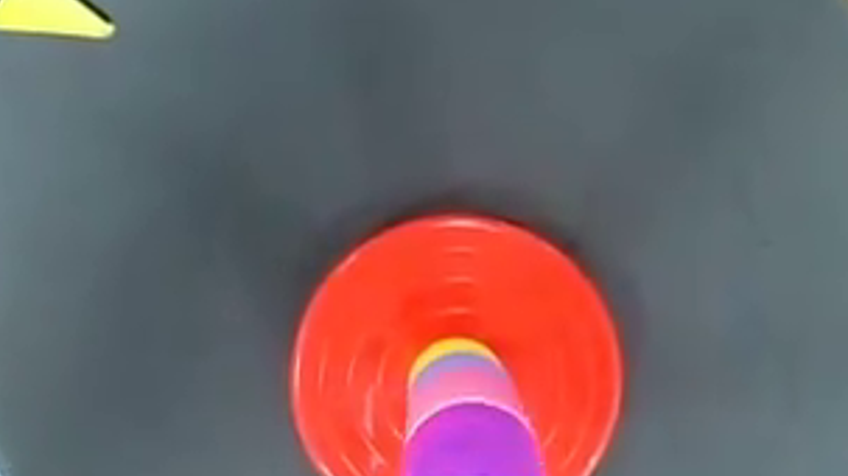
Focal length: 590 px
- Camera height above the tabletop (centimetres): 31
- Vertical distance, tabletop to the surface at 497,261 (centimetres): 2
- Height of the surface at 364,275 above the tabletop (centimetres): 2
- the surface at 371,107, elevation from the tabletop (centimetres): 0
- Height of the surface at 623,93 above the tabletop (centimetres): 0
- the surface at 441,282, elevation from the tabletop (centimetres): 2
